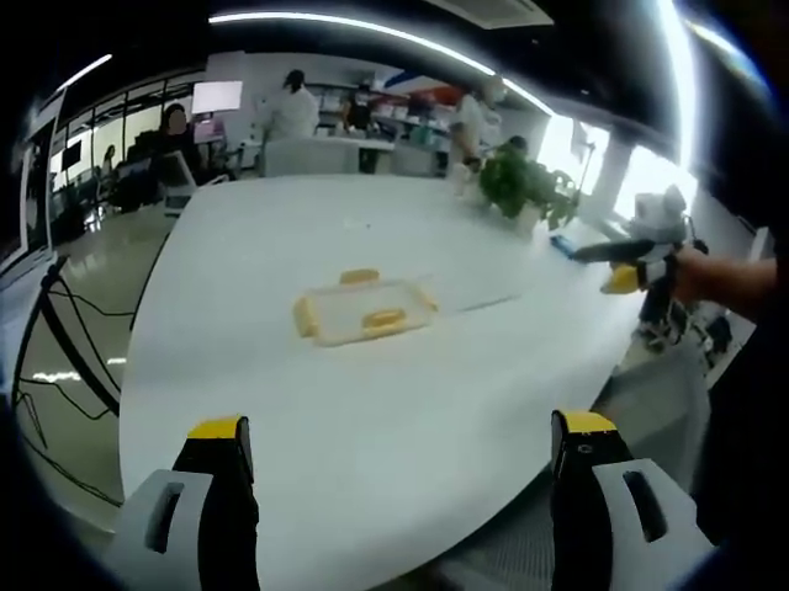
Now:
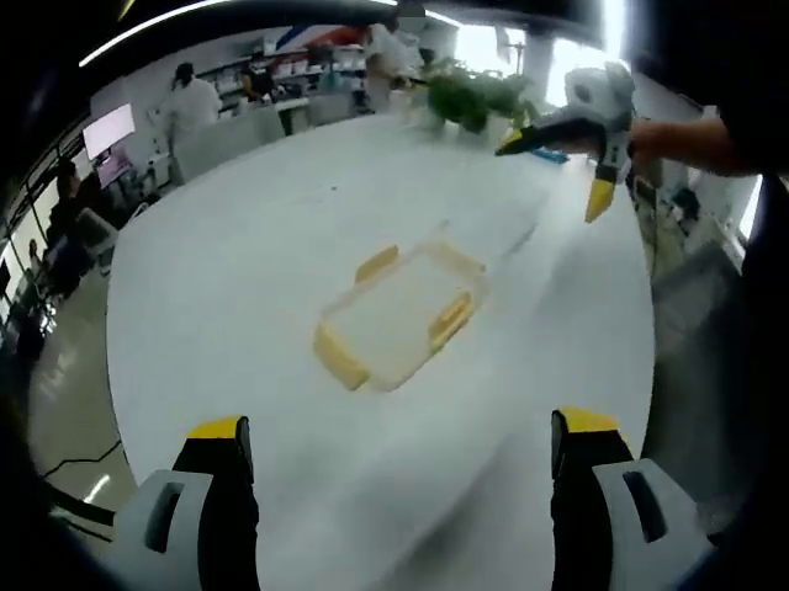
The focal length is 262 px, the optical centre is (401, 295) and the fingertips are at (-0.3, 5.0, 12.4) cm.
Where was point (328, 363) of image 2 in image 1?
[297, 319]
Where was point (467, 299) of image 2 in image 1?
[401, 314]
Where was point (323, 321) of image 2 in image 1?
[306, 297]
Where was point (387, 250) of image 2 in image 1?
[370, 270]
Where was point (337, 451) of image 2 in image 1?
[271, 364]
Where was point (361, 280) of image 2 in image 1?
[344, 283]
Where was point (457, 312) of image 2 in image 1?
[391, 318]
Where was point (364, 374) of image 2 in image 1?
[313, 331]
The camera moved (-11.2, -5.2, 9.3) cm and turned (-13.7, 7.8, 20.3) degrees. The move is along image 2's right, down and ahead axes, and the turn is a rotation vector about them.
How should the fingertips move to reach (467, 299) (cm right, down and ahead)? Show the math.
Same point in image 1: (401, 314)
Lens distortion: small
Corrected for the turn = (401, 314) rotated by (13.7, -7.8, -20.3) degrees = (361, 257)
Shift in x = 361 - 467 = -106 px
Pixels from centre = 361 - 401 = -40 px
Depth = (focal length * move right - pixels from centre * move ahead) / shift = (262 * (-11.2) - (-40) * 9.3) / (-106) = (-2934.4 - (-372)) / (-106) = -2562.4 / (-106) = 24.2 cm
Right of the camera = (x - centre x) * depth / focal length = (467 - 401) * 24.2 / 262 = 6.1 cm
Down from the camera = (y - centre y) * depth / focal length = (299 - 295) * 24.2 / 262 = 0.4 cm
Offset = (right, down, depth) - fingertips = (6.1, 0.4, 24.2) - (-0.3, 5.0, 12.4) = (6.4, -4.6, 11.8) cm
If I closed now, would that point be between the fingertips? no
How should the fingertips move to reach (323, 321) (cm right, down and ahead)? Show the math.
Same point in image 1: (306, 297)
Lens distortion: small
Corrected for the turn = (306, 297) rotated by (13.7, -7.8, -20.3) degrees = (258, 275)
Shift in x = 258 - 323 = -65 px
Pixels from centre = 258 - 401 = -143 px
Depth = (focal length * move right - pixels from centre * move ahead) / shift = (262 * (-11.2) - (-143) * 9.3) / (-65) = (-2934.4 - (-1329.9)) / (-65) = -1604.5 / (-65) = 24.7 cm
Right of the camera ~ -7.6 cm
Down from the camera ~ 2.6 cm
Offset = (right, down, depth) - fingertips = (-7.6, 2.6, 24.7) - (-0.3, 5.0, 12.4) = (-7.3, -2.4, 12.3) cm
If I closed now, would that point be between the fingertips? no
